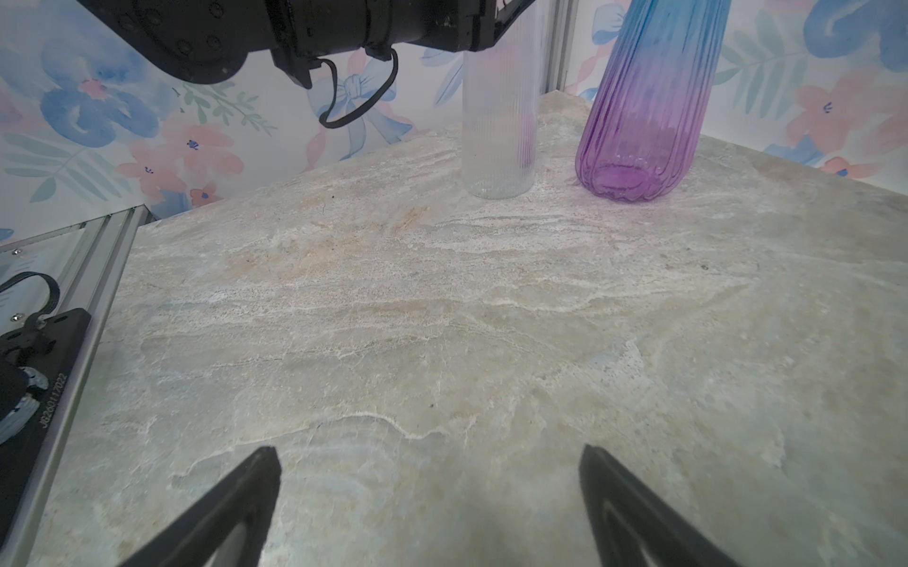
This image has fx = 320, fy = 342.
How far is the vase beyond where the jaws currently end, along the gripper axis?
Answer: approximately 26.4 cm
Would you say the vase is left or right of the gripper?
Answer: right
